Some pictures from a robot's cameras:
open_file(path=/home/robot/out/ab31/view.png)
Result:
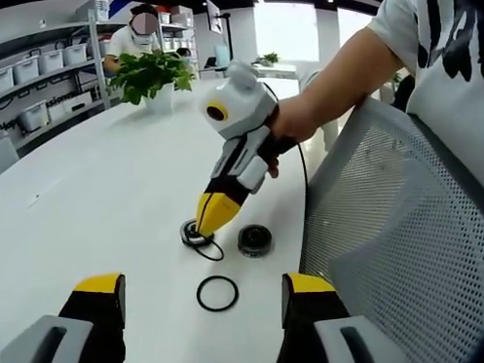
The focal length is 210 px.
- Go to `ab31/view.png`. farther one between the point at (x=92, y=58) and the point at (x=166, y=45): The point at (x=166, y=45).
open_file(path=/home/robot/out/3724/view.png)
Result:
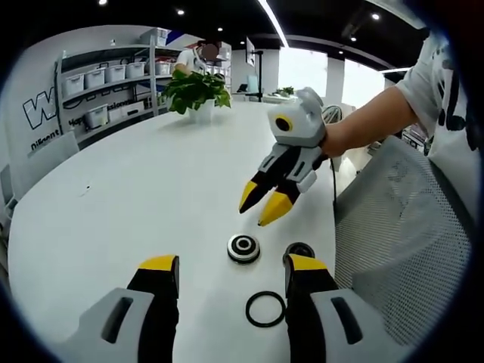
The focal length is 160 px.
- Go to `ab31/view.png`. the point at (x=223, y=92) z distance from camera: 0.21 m.
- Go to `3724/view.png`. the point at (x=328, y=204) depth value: 0.29 m.
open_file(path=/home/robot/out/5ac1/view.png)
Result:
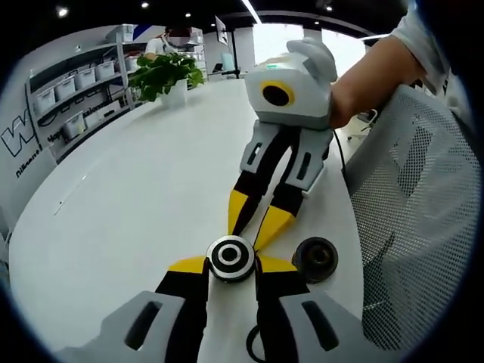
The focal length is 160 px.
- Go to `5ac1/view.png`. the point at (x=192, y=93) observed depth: 0.94 m.
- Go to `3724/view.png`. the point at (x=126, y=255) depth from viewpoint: 0.18 m.
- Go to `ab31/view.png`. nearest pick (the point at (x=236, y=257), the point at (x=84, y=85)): The point at (x=236, y=257).
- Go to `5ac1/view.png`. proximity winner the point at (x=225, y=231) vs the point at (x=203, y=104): The point at (x=225, y=231).
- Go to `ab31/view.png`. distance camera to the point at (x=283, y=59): 4.51 m.
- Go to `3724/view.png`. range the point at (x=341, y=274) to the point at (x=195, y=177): 0.35 m.
